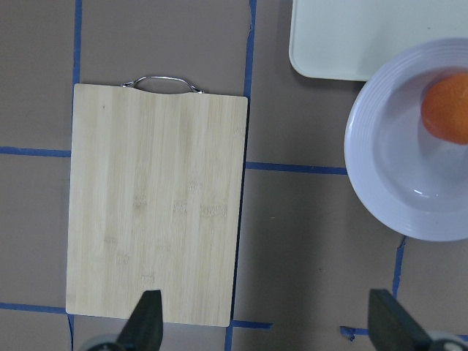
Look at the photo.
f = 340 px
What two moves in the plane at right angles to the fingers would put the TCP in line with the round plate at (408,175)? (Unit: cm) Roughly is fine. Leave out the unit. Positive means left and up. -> [-22, +3]
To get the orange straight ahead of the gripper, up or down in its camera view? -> up
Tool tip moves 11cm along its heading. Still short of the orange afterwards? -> Yes
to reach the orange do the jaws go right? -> Yes
